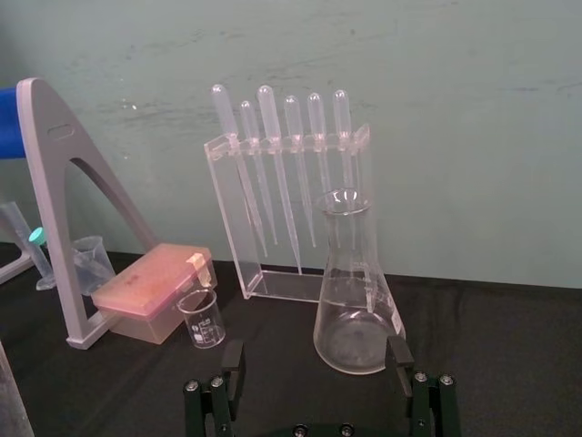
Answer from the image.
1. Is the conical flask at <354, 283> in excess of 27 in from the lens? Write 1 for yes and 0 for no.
0
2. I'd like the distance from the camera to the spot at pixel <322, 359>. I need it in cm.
33 cm
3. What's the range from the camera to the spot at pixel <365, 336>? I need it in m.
0.34 m
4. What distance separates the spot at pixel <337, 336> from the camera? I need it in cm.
34 cm
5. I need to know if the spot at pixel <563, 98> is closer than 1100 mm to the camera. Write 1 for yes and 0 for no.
1
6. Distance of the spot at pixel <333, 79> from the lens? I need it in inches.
24 in
